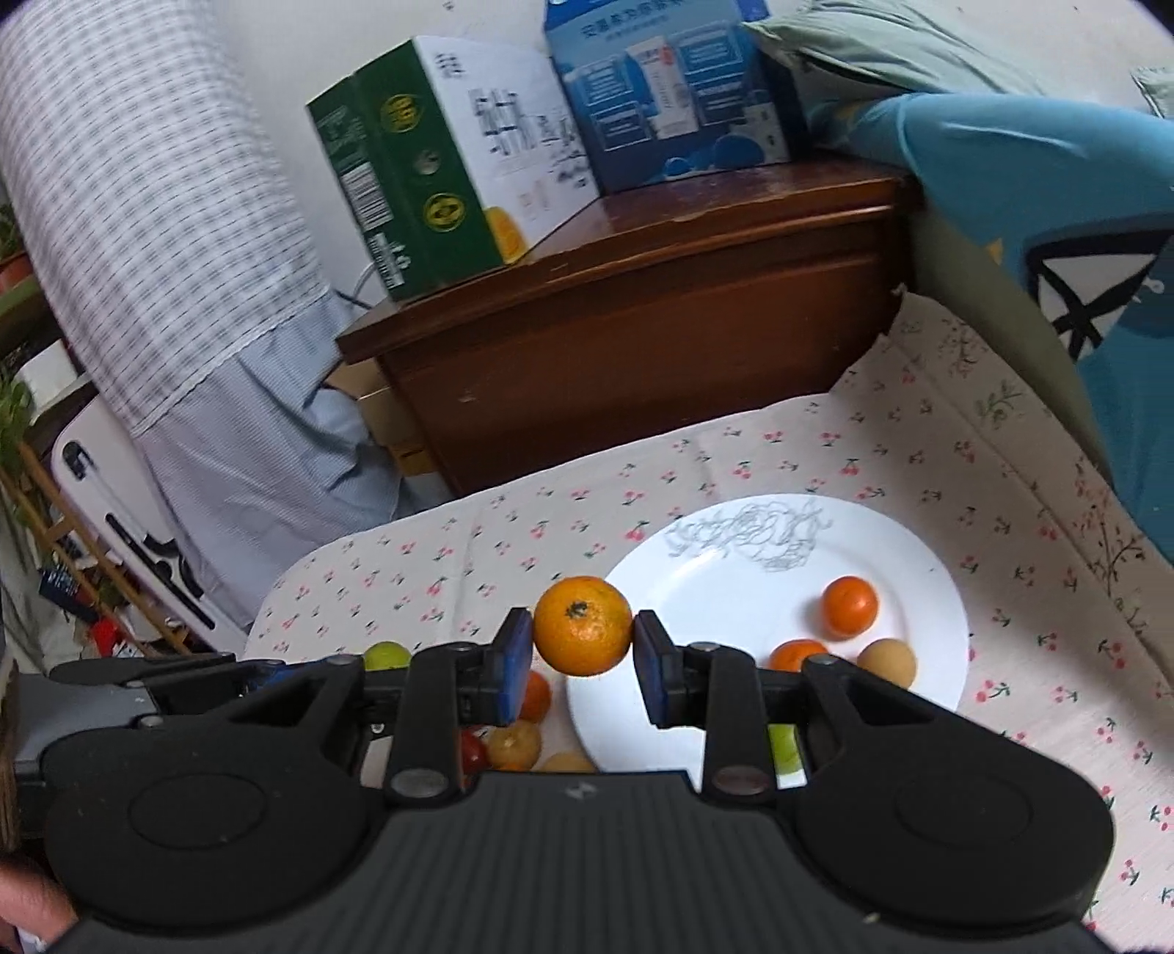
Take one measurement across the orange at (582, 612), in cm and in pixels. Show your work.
Real size ≈ 2.8 cm
Endpoints: (582, 577), (582, 676)
Size in the image = 676 − 577 = 99 px
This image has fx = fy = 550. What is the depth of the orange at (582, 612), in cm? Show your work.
Distance from the camera = focal length × real size / size in the image = 550 × 2.8 / 99 = 15.6 cm
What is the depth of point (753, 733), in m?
0.07
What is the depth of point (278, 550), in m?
0.68
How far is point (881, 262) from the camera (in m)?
0.34
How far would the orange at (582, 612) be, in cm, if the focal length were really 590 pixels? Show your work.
Distance from the camera = focal length × real size / size in the image = 590 × 2.8 / 99 = 16.7 cm
